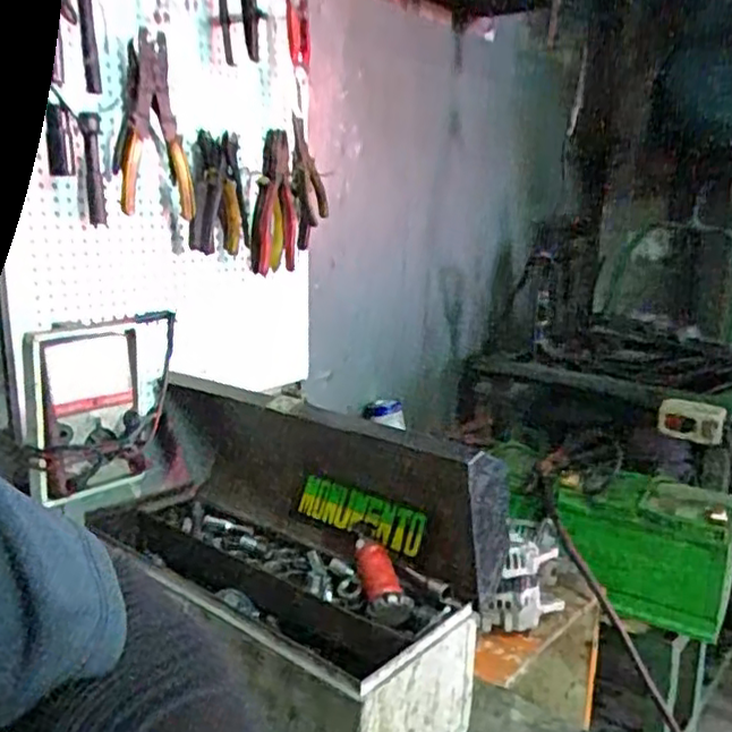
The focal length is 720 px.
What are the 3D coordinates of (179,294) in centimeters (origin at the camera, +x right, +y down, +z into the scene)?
(-25.7, -9.9, 99.9)

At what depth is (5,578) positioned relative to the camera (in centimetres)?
27.6

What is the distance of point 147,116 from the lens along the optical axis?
89.6 cm

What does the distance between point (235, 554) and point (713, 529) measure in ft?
2.520

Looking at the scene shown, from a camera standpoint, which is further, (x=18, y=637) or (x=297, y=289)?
(x=297, y=289)

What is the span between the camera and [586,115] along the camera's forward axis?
4.277ft

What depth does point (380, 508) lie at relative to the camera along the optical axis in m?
0.867

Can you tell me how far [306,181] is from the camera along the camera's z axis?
1108 mm

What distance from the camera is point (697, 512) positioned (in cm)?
124.0

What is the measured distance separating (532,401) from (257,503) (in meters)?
0.783

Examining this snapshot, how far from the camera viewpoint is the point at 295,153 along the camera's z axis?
1.096m

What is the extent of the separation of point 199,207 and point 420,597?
22.38 inches

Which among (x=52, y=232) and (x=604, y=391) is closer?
(x=52, y=232)

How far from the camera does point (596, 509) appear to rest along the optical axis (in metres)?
1.277

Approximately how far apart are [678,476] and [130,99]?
3.834 ft

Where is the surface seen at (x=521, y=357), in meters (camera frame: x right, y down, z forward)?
(0.349, -0.019, 1.622)

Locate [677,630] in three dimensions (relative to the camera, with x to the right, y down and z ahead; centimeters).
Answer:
(52.9, 45.0, 123.1)

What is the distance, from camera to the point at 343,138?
1311 millimetres

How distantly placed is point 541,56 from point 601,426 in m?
0.738

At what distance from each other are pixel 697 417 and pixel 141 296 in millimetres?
957

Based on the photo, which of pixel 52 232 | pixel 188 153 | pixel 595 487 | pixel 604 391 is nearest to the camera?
pixel 52 232

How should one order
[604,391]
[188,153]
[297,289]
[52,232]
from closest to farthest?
[52,232], [188,153], [297,289], [604,391]

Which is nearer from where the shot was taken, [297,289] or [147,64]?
[147,64]
